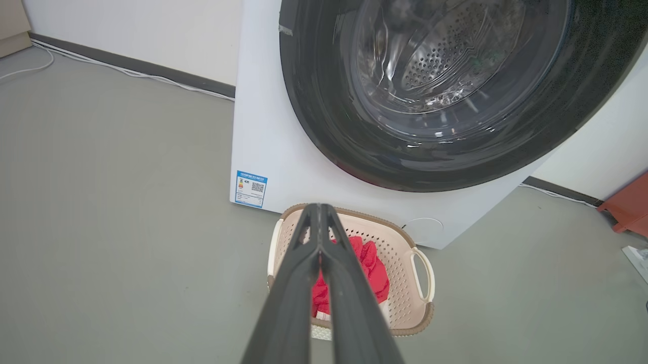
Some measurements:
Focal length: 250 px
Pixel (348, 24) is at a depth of 13.3 inches.
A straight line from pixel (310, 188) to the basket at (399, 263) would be 10.0 inches long.
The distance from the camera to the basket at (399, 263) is 20.8 inches.
